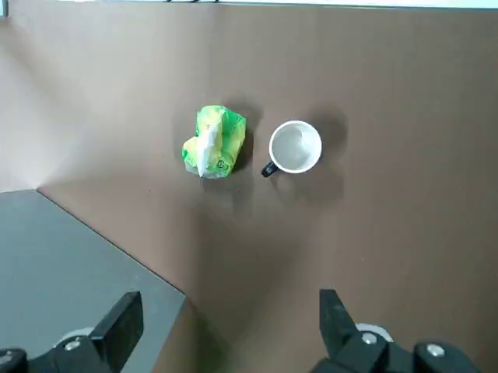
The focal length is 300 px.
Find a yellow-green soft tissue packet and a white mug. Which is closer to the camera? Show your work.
Yellow-green soft tissue packet: pixel (210, 153), depth: about 55.0 cm
White mug: pixel (294, 141), depth: about 62.7 cm
Comparison: 55.0 < 62.7
Answer: yellow-green soft tissue packet
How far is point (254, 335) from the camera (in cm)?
66.4
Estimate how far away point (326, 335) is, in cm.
12.4
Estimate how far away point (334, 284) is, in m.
0.656
